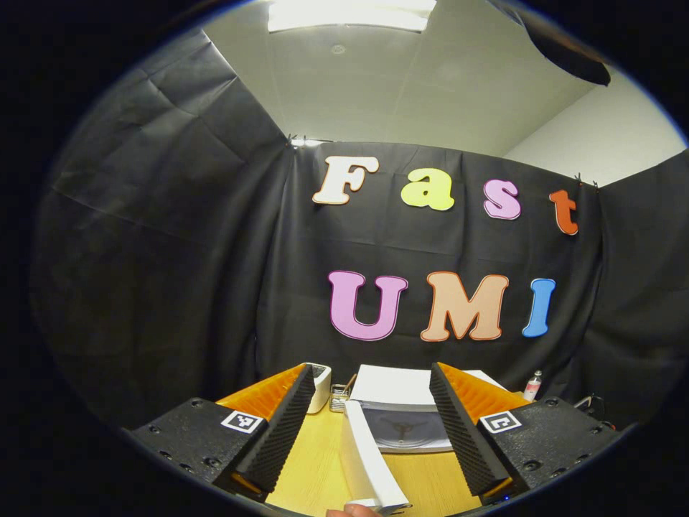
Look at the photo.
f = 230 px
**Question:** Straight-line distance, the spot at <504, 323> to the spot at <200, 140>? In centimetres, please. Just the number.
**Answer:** 136.0

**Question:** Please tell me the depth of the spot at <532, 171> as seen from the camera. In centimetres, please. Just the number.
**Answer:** 80.7

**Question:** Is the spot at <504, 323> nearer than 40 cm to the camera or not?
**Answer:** no

